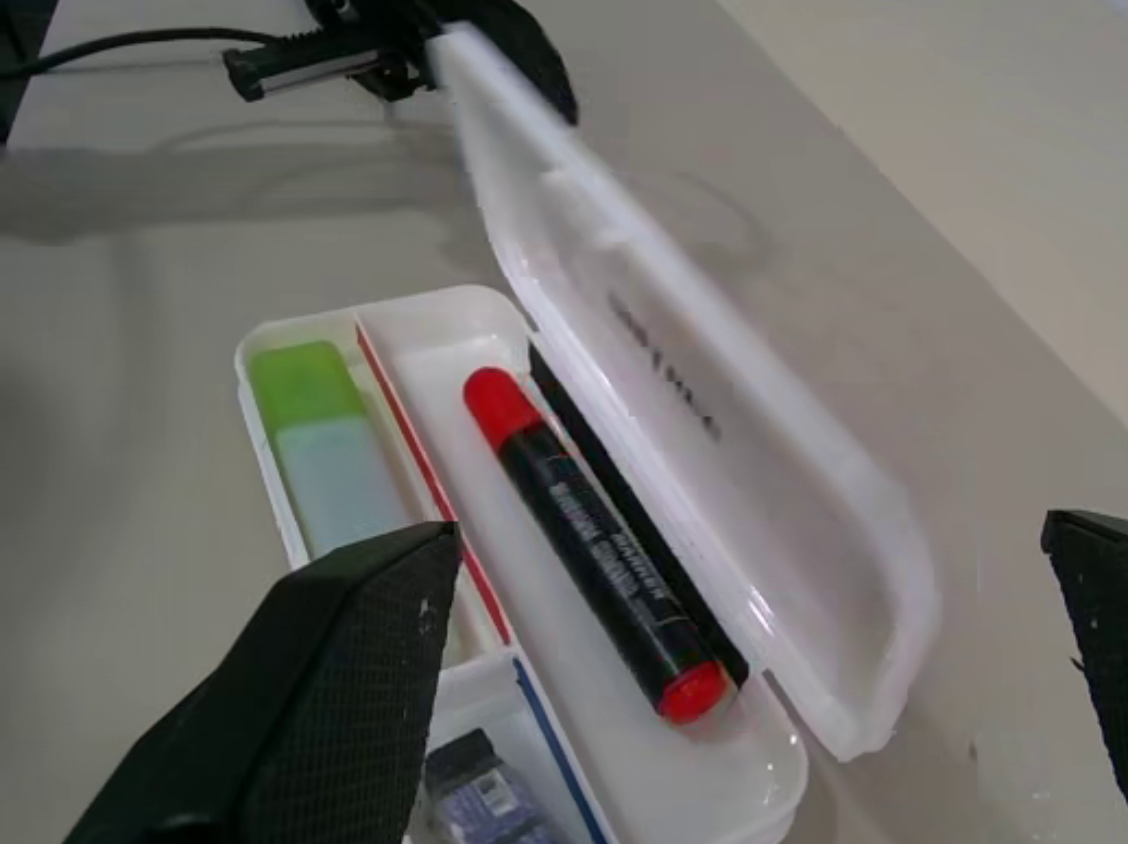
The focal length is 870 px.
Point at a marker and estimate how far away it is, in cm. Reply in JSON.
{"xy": [681, 677], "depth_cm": 20.0}
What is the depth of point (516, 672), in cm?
20.5
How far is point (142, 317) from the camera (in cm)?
28.1
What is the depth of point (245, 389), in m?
0.246
